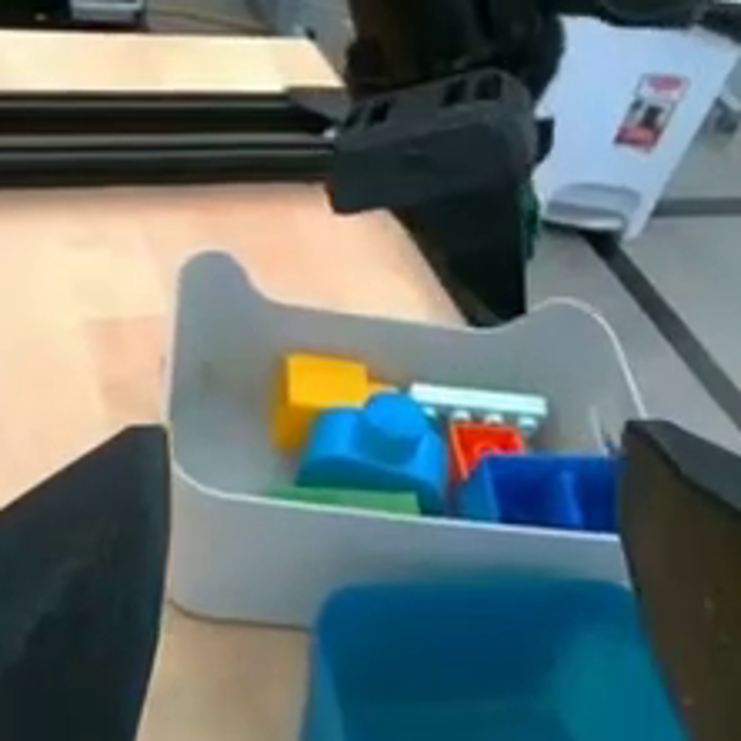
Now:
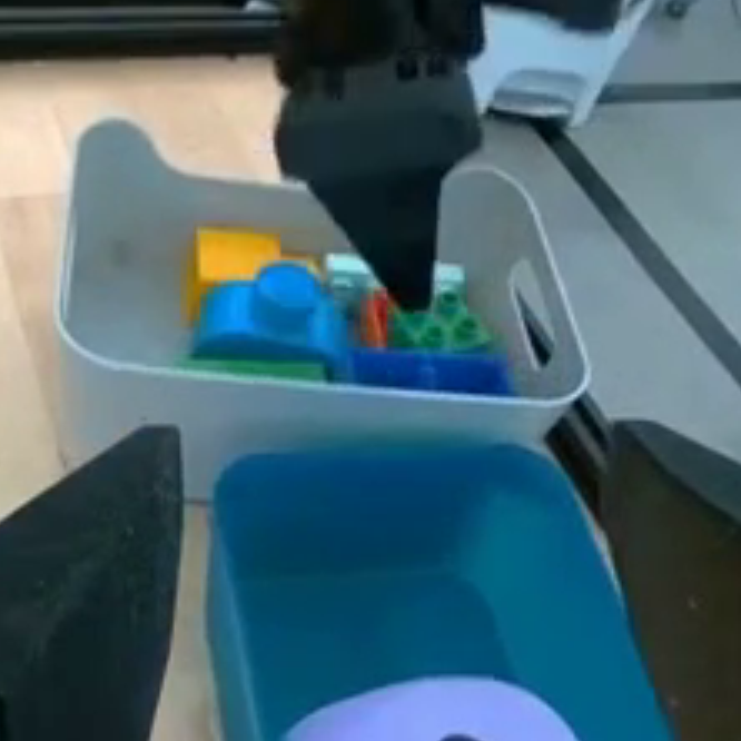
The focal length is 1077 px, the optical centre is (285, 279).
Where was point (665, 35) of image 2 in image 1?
[717, 149]
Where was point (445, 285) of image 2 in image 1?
[528, 418]
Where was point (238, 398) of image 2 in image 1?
[335, 529]
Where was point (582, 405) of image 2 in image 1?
hidden
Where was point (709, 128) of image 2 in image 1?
out of view
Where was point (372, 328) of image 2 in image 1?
[460, 461]
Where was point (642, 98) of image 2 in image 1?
[696, 212]
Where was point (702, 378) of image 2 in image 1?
out of view
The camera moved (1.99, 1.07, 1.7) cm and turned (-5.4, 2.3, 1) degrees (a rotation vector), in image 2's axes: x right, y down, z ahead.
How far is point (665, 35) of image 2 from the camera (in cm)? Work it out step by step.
In image 1: (717, 149)
Lens distortion: small
Corrected for the turn = (717, 149) rotated by (5.4, -2.3, -1) degrees = (671, 40)
Disparity in x = 671 - 665 = 6 px, too small to triangulate
Depth by eye ≈ 275.3 cm
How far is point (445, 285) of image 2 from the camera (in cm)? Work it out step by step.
In image 1: (528, 418)
Lens distortion: small
Corrected for the turn = (528, 418) rotated by (5.4, -2.3, -1) degrees = (483, 311)
Disparity in x = 483 - 445 = 38 px
Pixels from centre = 483 - 285 = 198 px
Depth = (focal length · move right - pixels from centre · move ahead) / disparity = (1077 · 1.99 - 198 · 1.7) / 38 = (2143.23 - 336.6) / 38 = 1806.63 / 38 = 47.5 cm
